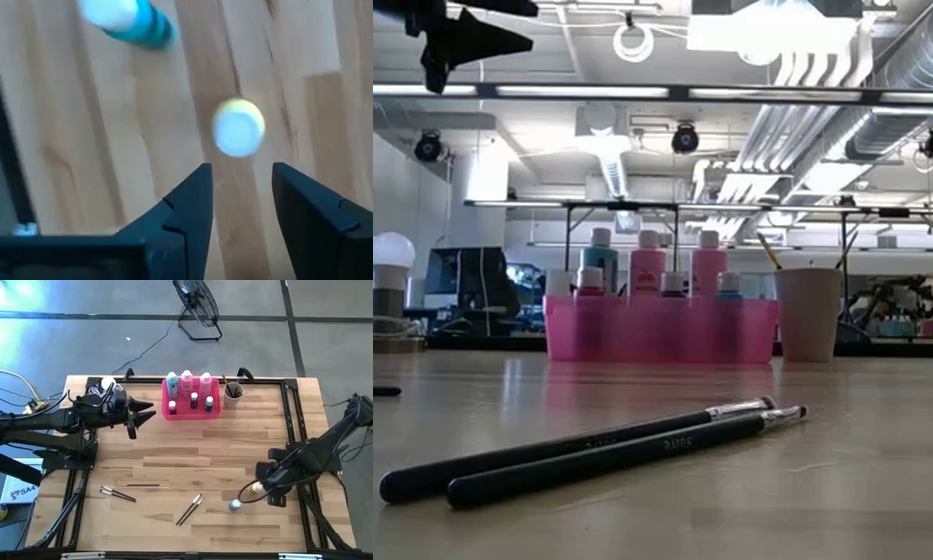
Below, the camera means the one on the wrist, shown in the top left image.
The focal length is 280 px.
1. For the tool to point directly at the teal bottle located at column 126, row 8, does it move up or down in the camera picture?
In the picture, up.
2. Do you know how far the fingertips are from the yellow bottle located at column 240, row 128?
Distance is 4.6 cm.
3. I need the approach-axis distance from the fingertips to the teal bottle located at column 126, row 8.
7.2 cm from the fingertips.
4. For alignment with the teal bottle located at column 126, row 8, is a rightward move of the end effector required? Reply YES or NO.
NO
